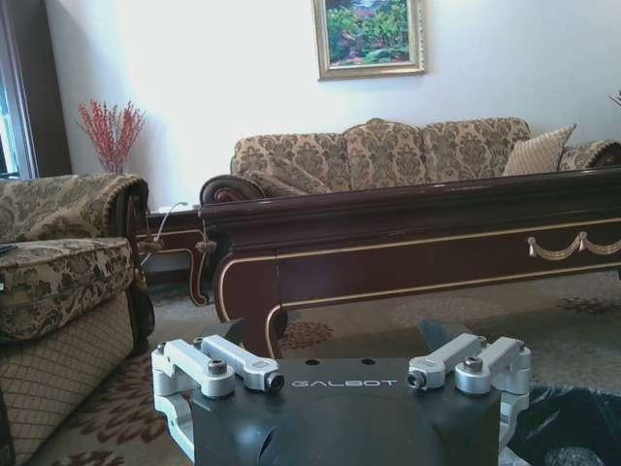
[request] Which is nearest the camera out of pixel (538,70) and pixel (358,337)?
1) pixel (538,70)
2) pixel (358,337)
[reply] 2
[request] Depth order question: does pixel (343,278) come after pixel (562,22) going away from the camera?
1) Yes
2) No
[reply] 2
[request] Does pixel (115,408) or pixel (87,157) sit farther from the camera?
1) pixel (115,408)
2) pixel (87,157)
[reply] 2
